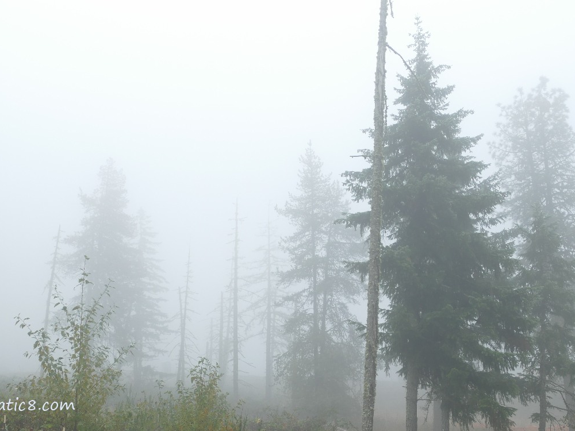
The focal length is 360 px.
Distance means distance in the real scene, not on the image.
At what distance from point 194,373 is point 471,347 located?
8.30 metres

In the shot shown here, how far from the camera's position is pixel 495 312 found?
1000 centimetres

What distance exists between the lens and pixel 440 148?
1262 centimetres

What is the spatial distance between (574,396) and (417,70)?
12.8 meters

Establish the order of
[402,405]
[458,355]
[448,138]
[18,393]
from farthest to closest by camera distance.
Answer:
1. [402,405]
2. [18,393]
3. [448,138]
4. [458,355]

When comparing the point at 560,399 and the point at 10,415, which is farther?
the point at 560,399

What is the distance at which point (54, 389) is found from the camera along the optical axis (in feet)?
25.2

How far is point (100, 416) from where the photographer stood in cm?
837

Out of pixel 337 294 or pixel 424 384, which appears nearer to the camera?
pixel 424 384

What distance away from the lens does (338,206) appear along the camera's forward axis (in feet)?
85.2

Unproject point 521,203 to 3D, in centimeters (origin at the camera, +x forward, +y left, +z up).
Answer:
(2006, -1313, 66)

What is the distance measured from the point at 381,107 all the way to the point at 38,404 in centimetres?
1128

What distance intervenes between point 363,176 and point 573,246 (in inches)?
527

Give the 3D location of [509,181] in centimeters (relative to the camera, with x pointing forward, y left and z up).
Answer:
(2163, -1342, 204)

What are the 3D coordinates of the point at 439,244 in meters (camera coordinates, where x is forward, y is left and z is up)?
(11.00, -4.66, -0.89)

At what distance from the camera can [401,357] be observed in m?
10.8

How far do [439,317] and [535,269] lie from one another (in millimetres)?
6294

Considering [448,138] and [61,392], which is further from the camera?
[448,138]

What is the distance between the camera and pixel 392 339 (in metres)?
10.3

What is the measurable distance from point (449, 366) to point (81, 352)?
29.7 feet

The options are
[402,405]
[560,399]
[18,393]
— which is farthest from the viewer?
[402,405]

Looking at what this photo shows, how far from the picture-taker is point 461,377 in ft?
30.1

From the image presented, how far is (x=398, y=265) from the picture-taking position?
10245 mm
